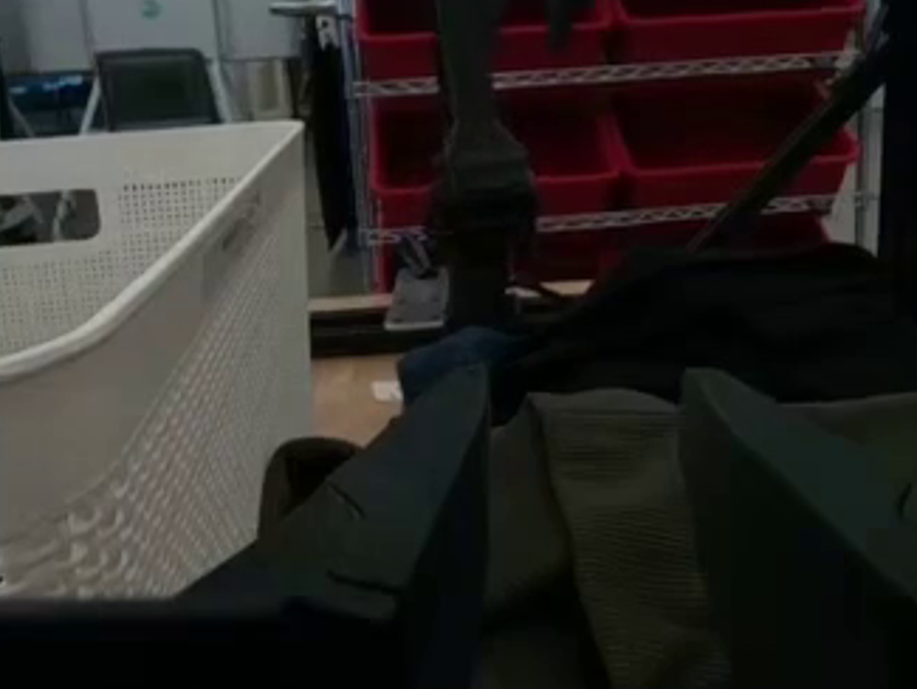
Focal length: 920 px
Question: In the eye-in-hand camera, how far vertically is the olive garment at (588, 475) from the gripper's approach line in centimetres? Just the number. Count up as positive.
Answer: -9.9

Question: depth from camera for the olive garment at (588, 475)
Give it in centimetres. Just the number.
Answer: 27.2

